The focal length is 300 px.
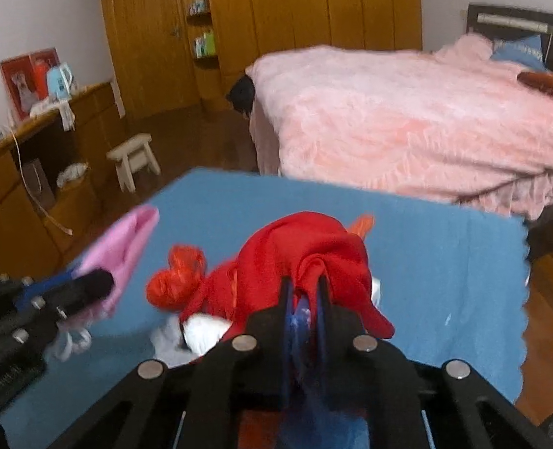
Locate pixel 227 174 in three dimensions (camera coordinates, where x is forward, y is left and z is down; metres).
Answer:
(0.553, 0.092, -0.093)

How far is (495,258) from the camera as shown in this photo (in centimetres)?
28.4

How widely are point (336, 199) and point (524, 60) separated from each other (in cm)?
195.4

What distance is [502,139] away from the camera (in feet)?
1.821

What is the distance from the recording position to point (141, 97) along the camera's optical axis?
122.91 inches

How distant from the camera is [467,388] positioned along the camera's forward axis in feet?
0.179

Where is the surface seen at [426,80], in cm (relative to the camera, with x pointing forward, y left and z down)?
(96.8, -57.4, -56.1)

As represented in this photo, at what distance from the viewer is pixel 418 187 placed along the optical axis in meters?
0.534

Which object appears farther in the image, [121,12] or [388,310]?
[121,12]

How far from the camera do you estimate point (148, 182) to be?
1.783 meters

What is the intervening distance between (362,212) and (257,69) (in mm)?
1306

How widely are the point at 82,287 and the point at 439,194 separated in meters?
0.600

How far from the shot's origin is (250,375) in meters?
0.070

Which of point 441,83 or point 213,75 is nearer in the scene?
point 441,83

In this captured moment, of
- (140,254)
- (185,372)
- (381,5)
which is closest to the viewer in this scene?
(185,372)

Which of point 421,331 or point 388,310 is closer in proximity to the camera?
point 421,331

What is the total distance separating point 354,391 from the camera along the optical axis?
6.4 centimetres

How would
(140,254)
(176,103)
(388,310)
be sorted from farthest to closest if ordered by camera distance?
1. (176,103)
2. (388,310)
3. (140,254)

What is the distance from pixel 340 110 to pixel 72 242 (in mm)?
1319

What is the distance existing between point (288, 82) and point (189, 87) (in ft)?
8.858

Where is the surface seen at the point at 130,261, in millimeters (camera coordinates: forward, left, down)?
(161, 86, 22)

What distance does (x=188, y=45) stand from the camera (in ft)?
8.896

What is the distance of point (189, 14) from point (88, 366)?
319.1 cm
